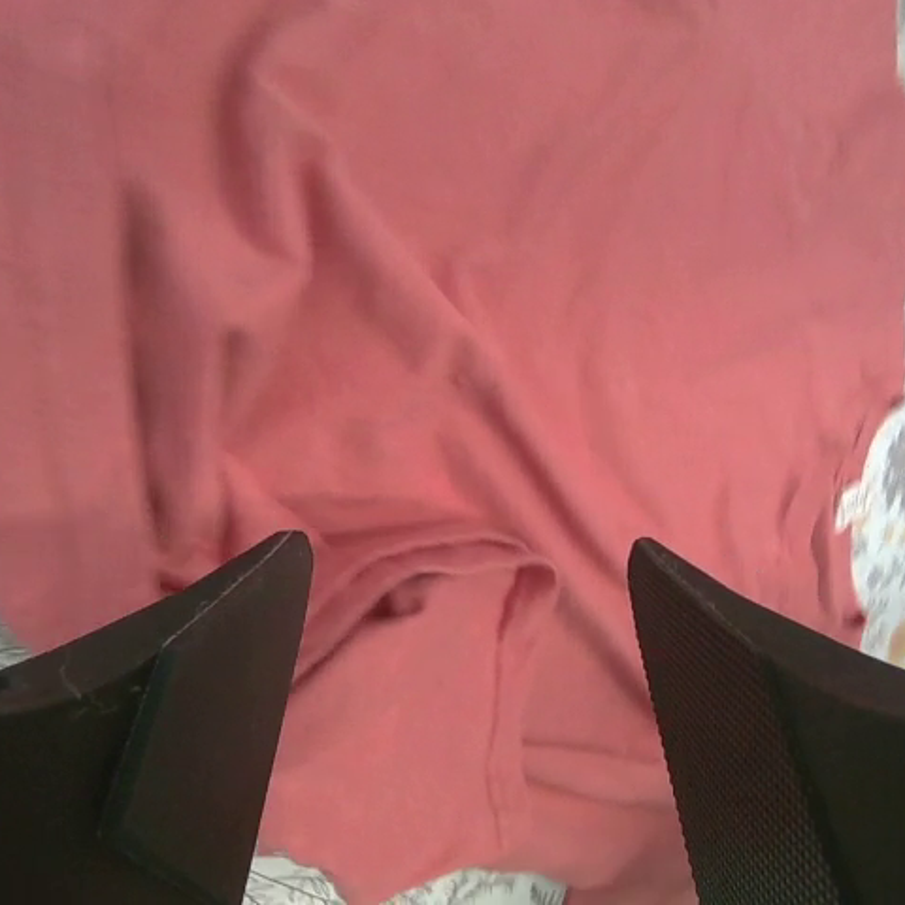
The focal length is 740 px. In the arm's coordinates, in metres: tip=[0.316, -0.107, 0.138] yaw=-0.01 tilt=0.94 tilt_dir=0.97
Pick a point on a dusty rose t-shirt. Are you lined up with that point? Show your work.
Dusty rose t-shirt: at (481, 293)
Spot straight below the gripper: (250, 472)
Offset right in the image ≈ 0.090 m
Offset up in the image ≈ 0.062 m
Image right, in the arm's axes = (cos(yaw), sin(yaw)) = (cos(-0.01), sin(-0.01)) = (1.000, -0.010)
Image up, in the arm's axes = (-sin(yaw), cos(yaw)) = (0.010, 1.000)
Move = offset right · image right + offset up · image up = 0.090 · (1.000, -0.010) + 0.062 · (0.010, 1.000) = (0.091, 0.061) m
Goal = tip + move = (0.316, -0.107) + (0.091, 0.061) = (0.407, -0.046) m
Length of the move = √(0.091² + 0.061²) = 0.110 m
Lined up (within 0.02 m)? 0.110 ≥ 0.02, so no
